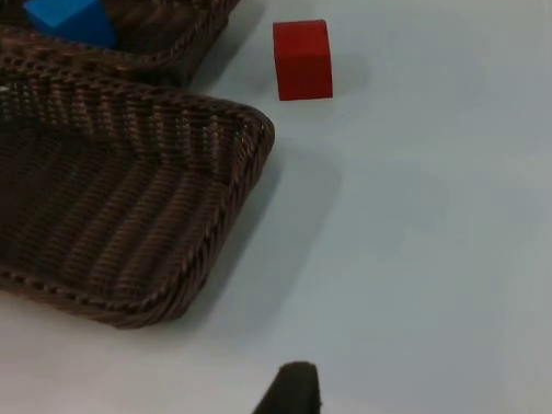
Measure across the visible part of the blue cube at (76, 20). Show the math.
True size ≈ 5.2 cm
Edges: (52, 35), (102, 4)
Size in the image = sqrt((102 - 52)^2 + (35 - 4)^2) = 59 px
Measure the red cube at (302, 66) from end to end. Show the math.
True size ≈ 6.6 cm
Edges: (300, 22), (305, 99)
Size in the image = sqrt((305 - 300)^2 + (99 - 22)^2) = 77 px
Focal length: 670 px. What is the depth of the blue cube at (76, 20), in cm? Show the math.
Depth = focal length * true size / size in the image = 670 * 5.2 / 59 = 59.1 cm
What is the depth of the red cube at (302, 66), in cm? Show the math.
Depth = focal length * true size / size in the image = 670 * 6.6 / 77 = 57.4 cm
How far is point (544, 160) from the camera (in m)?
0.545
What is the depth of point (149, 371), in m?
0.431
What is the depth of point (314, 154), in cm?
55.7
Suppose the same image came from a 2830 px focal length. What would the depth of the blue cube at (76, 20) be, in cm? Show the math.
Depth = focal length * true size / size in the image = 2830 * 5.2 / 59 = 249.4 cm
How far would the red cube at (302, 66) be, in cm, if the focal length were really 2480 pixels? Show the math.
Depth = focal length * true size / size in the image = 2480 * 6.6 / 77 = 212.6 cm
